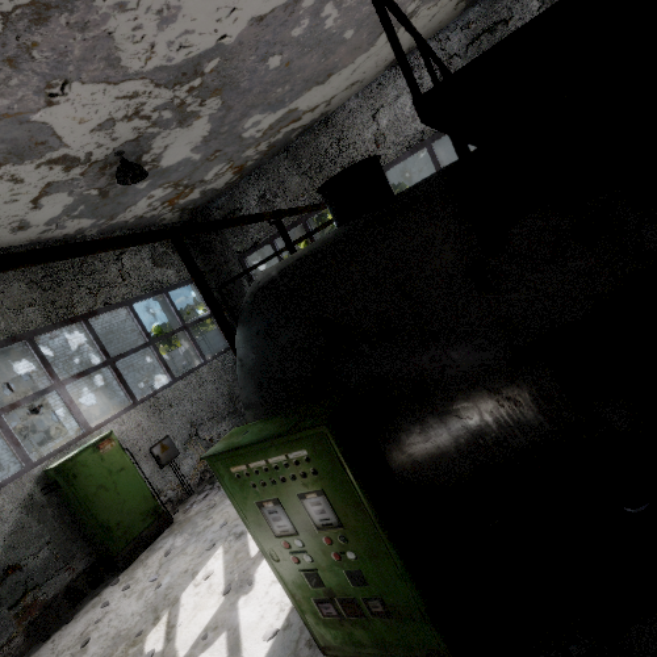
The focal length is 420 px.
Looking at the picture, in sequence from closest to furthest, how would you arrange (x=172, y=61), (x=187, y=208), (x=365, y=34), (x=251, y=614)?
(x=251, y=614) < (x=172, y=61) < (x=365, y=34) < (x=187, y=208)

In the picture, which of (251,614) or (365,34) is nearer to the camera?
(251,614)

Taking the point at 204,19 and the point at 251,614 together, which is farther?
the point at 204,19

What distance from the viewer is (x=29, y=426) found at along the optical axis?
3415 cm

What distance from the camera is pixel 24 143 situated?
6.19 m

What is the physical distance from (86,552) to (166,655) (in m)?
4.02

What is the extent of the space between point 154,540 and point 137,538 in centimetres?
40

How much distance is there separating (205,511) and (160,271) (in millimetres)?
6874

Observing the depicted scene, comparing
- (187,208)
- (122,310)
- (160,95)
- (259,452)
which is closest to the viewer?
(259,452)

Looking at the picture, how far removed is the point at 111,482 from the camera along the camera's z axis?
8493mm

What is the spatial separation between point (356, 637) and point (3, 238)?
964 cm

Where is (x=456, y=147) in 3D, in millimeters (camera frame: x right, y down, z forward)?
(862, -1200, 2907)

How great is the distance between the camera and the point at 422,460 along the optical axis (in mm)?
3336

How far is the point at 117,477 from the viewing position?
864cm

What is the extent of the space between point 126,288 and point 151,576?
23.0ft

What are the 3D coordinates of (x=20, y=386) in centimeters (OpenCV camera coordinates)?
(-2403, 468, 3266)

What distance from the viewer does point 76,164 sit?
742 centimetres

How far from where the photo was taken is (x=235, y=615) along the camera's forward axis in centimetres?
521

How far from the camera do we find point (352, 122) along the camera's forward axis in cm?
1100

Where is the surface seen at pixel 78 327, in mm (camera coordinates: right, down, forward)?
(-20173, 80, 34045)

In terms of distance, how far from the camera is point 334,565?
3.28m

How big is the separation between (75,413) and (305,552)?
7.65 metres

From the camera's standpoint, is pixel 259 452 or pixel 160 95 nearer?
pixel 259 452
